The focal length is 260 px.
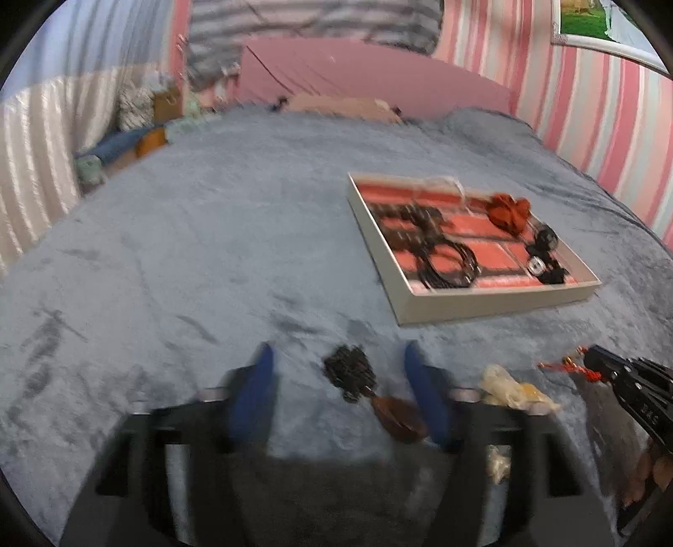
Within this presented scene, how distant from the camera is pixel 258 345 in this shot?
159mm

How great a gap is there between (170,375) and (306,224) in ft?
0.679

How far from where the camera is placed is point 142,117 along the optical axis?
44.06 inches

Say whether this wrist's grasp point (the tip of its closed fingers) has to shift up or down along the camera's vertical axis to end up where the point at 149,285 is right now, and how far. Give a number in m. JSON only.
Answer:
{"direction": "up", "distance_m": 0.026}

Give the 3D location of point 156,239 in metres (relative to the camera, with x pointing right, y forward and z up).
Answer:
(-0.197, 0.230, 0.039)

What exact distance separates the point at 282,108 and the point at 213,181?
1173 mm

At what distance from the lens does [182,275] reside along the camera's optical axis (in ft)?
0.645

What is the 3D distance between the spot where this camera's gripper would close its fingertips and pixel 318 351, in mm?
37

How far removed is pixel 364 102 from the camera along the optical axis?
4.432 feet

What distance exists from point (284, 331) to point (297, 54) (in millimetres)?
1829

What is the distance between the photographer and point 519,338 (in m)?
0.183

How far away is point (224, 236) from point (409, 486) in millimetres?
263

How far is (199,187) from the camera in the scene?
34.0 centimetres

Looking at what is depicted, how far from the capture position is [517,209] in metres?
0.327

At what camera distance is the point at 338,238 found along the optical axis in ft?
0.881

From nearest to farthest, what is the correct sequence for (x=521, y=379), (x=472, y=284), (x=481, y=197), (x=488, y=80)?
(x=521, y=379) → (x=472, y=284) → (x=481, y=197) → (x=488, y=80)

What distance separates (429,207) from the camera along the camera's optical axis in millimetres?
338

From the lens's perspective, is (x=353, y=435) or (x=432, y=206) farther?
(x=432, y=206)

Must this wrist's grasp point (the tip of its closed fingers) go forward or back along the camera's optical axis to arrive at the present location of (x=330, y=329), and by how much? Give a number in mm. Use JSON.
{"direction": "forward", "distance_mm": 47}

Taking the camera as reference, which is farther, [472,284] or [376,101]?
[376,101]

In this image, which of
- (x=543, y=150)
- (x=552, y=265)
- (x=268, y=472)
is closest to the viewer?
(x=268, y=472)

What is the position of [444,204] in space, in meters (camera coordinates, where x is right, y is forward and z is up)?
(0.172, 0.383, 0.116)

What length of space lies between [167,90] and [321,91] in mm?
1143

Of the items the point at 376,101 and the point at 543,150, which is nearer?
the point at 543,150

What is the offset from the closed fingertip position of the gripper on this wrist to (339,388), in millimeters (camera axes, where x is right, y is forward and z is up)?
(1, 13, -32)

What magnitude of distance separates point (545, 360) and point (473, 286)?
0.343ft

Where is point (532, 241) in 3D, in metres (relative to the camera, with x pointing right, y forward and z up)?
(0.326, 0.341, 0.057)
